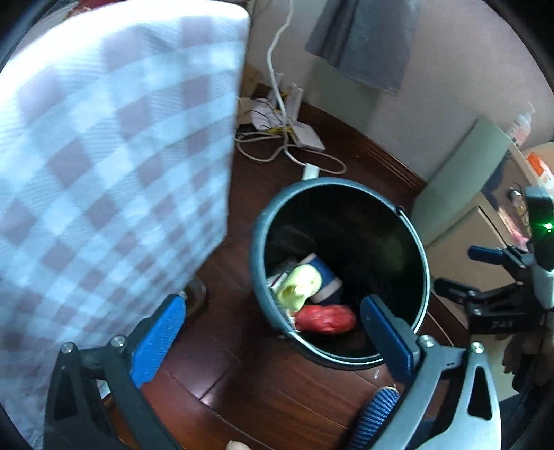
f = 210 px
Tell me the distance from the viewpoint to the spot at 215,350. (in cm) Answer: Close to 35.8 cm.
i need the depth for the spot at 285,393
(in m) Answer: Looks like 0.335 m.
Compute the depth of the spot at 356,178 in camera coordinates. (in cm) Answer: The camera is 65.7 cm from the spot at 356,178.
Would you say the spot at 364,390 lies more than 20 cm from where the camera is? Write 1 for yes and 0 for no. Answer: 1
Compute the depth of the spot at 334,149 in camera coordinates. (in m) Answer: I'd estimate 0.715 m.
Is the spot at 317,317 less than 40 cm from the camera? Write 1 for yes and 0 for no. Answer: 1
